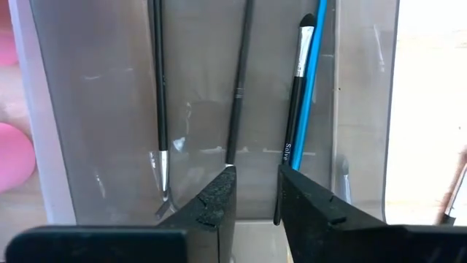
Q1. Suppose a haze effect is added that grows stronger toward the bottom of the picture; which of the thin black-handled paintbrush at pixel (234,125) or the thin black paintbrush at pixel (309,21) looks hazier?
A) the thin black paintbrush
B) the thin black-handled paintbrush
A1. B

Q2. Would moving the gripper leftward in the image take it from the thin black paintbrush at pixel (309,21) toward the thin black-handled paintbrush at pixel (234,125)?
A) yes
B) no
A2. A

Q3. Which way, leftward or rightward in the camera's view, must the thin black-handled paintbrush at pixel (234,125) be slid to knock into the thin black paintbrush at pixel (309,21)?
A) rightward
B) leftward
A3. A

